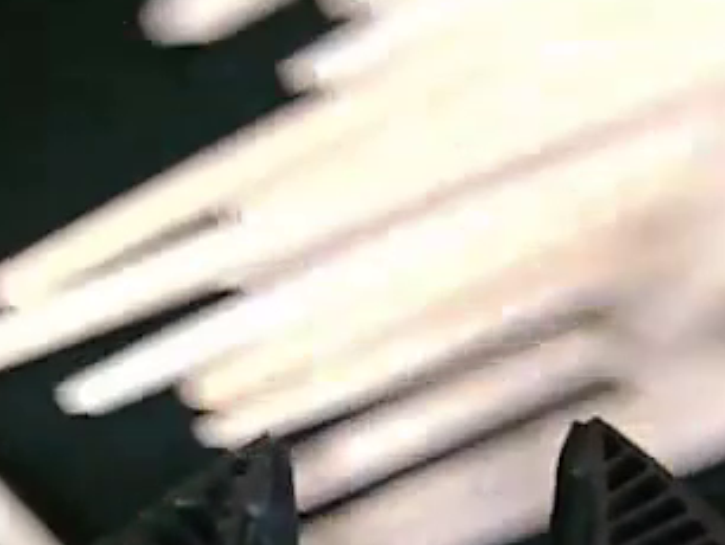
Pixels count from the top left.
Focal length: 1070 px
So how far away from us is the surface at [309, 534] in this picture in inches? Reply in plain English.
It's 5.4 inches away.

From where this photo was taken, how far away is the surface at [190, 408] in inches? Reply in plain English.
Around 5.1 inches.

Need depth of the surface at [579, 380] from the camera. Measure in inches. Reply in plain English.
5.0 inches or so.

